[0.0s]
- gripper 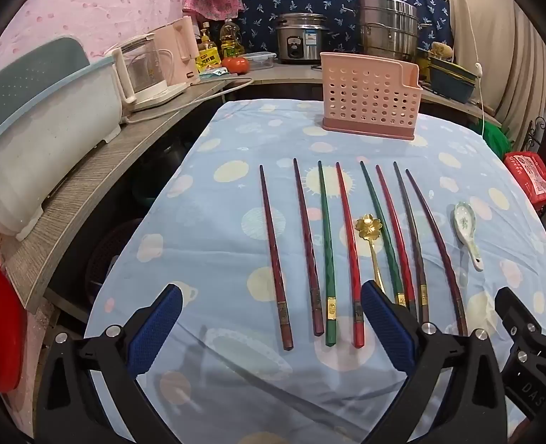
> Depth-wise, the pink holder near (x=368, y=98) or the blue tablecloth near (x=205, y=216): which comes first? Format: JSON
{"answer": "blue tablecloth"}
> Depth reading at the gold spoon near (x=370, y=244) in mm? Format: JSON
{"answer_mm": 202}
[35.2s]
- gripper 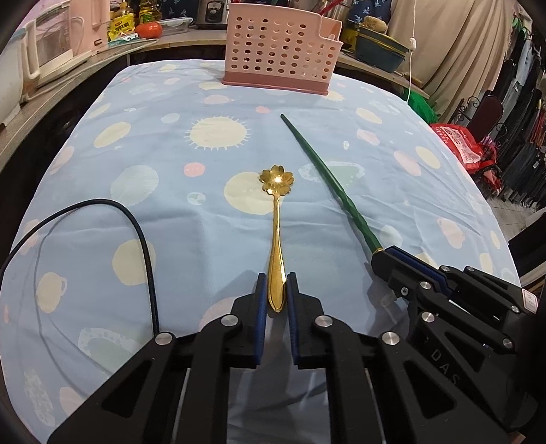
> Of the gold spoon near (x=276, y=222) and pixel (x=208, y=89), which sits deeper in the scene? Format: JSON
{"answer": "pixel (x=208, y=89)"}
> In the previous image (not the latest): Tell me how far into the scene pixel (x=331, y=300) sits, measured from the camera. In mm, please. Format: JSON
{"answer_mm": 166}
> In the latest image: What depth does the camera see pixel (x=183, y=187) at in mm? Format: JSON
{"answer_mm": 163}
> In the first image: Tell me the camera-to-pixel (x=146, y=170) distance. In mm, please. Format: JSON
{"answer_mm": 537}
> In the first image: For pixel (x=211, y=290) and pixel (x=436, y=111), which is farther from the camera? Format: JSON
{"answer": "pixel (x=436, y=111)"}
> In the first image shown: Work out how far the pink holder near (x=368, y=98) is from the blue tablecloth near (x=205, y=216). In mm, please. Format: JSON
{"answer_mm": 320}
